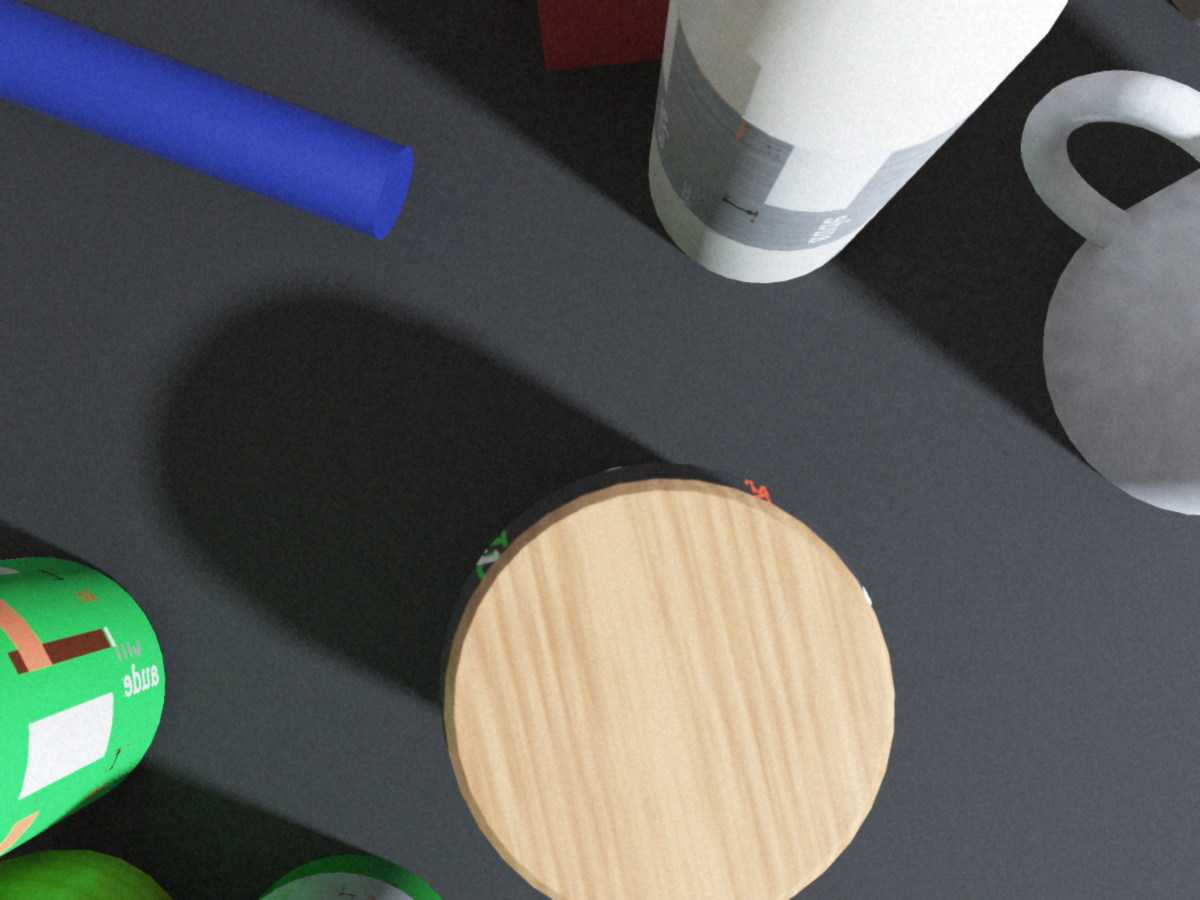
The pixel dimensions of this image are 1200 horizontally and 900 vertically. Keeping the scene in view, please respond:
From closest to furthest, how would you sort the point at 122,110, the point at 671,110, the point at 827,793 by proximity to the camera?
the point at 827,793 → the point at 671,110 → the point at 122,110

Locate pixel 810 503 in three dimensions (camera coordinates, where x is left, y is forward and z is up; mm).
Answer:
(-55, 308, -14)

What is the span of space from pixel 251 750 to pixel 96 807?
0.043 metres

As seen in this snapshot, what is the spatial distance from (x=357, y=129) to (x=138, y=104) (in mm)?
53

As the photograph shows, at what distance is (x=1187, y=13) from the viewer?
0.312m

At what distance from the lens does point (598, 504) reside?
0.651 feet

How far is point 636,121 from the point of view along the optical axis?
312 millimetres

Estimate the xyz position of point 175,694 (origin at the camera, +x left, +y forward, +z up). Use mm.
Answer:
(111, 306, -64)

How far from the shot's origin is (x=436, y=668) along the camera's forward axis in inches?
12.06

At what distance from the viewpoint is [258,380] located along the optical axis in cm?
31.0

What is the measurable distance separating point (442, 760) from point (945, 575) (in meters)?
0.140

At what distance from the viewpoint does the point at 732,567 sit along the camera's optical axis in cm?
19.8

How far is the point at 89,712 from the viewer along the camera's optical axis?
0.844 ft

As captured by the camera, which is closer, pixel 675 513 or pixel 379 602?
pixel 675 513

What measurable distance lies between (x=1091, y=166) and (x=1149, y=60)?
0.033m

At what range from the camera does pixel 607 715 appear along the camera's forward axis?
19.7 centimetres

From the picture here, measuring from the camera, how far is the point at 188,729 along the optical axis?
1.003ft

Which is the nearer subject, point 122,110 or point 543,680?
point 543,680

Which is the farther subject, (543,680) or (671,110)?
(671,110)

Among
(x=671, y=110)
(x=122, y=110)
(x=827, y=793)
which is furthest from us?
(x=122, y=110)

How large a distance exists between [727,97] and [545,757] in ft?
0.375

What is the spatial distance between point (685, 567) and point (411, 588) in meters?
0.128

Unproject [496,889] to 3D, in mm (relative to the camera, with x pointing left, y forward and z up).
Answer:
(27, 304, -114)
